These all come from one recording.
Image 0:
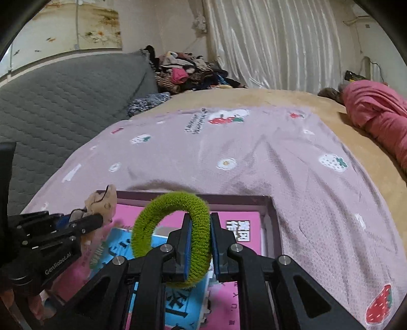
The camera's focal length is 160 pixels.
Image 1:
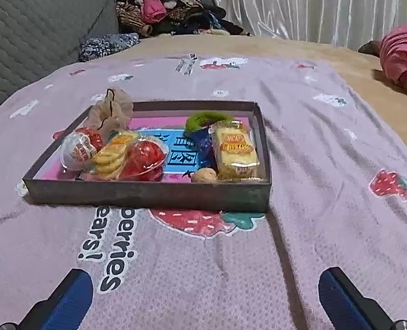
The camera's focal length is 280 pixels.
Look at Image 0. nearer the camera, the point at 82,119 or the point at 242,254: the point at 242,254
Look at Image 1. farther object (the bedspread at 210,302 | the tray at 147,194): the tray
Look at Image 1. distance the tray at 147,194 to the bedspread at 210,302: 13.8 centimeters
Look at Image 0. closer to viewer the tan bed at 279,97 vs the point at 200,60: the tan bed at 279,97
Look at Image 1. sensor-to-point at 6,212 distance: 27.6 centimeters
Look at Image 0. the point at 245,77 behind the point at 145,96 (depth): 60.0 centimeters
